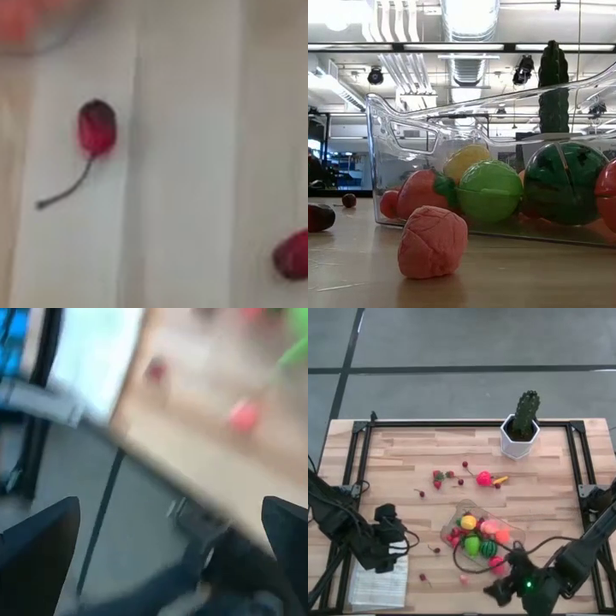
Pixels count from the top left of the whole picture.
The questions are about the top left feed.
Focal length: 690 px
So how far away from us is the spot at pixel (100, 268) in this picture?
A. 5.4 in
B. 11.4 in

B

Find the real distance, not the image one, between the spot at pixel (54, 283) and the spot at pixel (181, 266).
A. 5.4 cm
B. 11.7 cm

A

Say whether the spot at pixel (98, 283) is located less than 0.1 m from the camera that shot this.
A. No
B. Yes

A

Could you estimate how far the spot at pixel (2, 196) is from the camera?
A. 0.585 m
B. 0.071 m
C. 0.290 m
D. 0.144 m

C

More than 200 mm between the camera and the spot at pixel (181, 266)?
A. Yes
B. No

A

